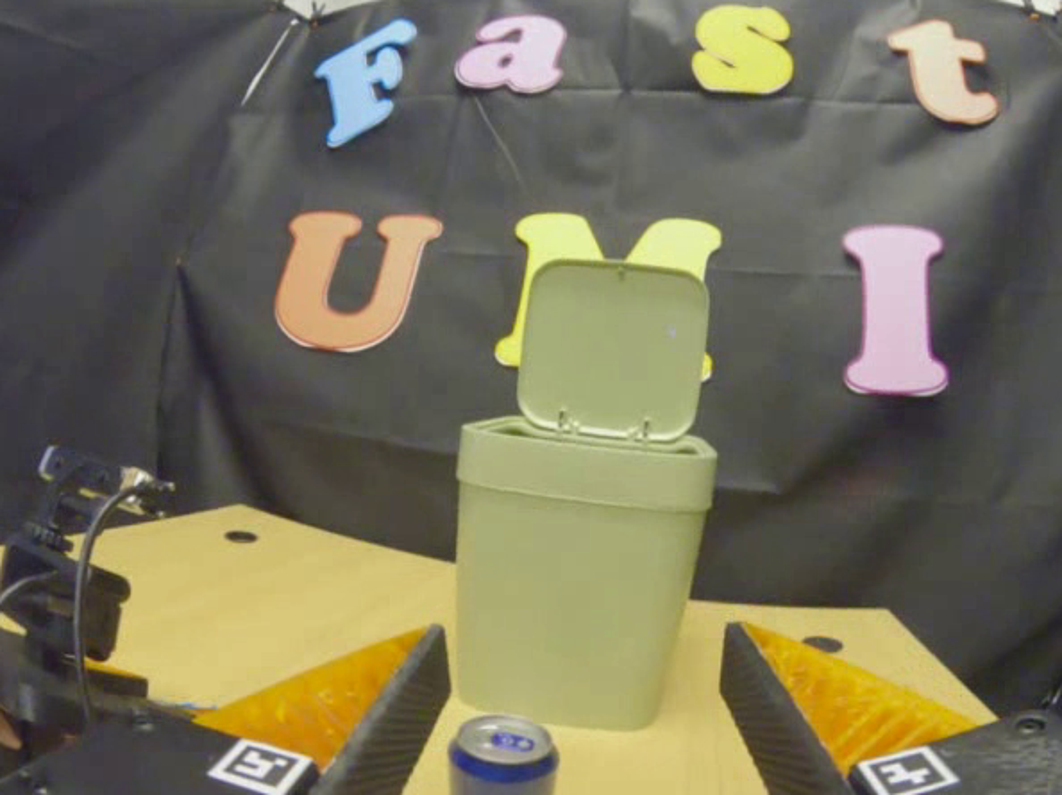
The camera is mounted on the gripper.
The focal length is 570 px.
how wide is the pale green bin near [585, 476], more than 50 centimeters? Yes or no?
no

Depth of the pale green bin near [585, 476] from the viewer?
roughly 40 centimeters

